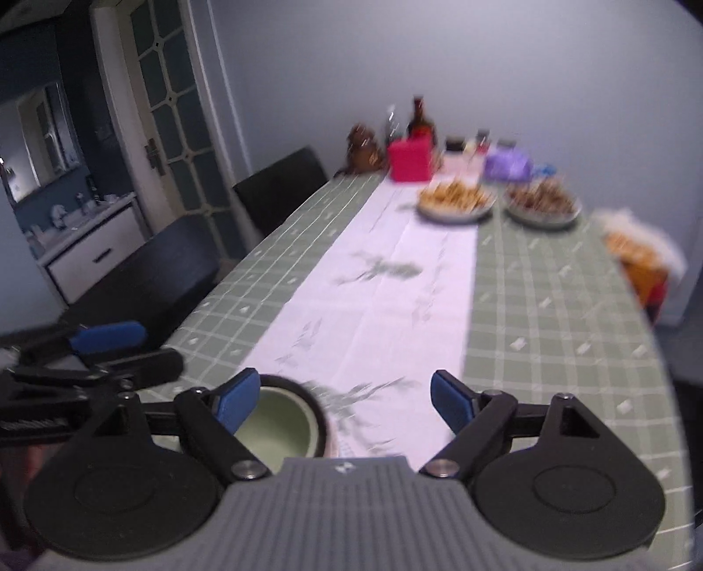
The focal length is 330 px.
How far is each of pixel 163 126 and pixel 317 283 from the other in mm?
1665

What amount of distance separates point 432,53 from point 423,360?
100.7 cm

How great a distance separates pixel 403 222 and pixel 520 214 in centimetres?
26.5

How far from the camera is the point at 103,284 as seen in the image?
0.53 meters

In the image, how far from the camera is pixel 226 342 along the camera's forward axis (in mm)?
501

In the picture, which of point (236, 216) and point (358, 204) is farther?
point (236, 216)

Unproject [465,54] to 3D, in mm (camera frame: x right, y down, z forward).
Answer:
(390, -791, 811)

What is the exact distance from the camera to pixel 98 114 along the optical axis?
4.525ft

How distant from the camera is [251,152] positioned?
1.31 m

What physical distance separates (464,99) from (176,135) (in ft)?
4.93

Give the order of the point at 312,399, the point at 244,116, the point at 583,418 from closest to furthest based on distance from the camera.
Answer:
the point at 583,418 < the point at 312,399 < the point at 244,116

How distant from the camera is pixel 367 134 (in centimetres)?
101.5

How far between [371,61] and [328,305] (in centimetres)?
92.3

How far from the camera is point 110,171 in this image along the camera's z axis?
1.63m

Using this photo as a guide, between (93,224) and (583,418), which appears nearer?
(583,418)

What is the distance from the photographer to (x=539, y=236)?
59.5cm

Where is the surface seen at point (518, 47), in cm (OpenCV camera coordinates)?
(55.9, -80.9, 72.9)

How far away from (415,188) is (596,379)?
726 mm

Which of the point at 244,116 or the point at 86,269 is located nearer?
the point at 244,116

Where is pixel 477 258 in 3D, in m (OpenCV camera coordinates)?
(0.240, -0.069, 0.568)

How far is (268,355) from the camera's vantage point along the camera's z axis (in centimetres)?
46.3

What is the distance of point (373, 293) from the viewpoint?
0.54 m

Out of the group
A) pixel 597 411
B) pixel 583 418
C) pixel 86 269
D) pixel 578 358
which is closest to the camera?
pixel 583 418
